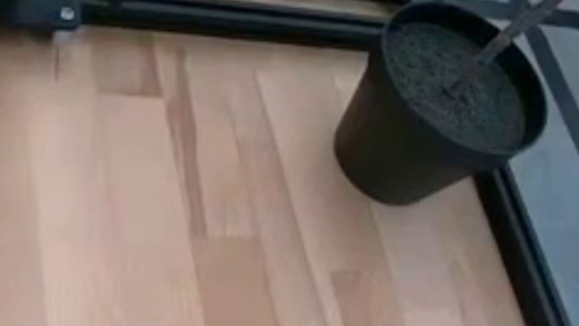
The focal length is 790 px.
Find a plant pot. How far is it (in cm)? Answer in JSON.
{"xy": [406, 150], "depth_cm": 50.9}
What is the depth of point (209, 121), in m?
0.557
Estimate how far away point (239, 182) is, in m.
0.540
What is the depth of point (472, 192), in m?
0.610
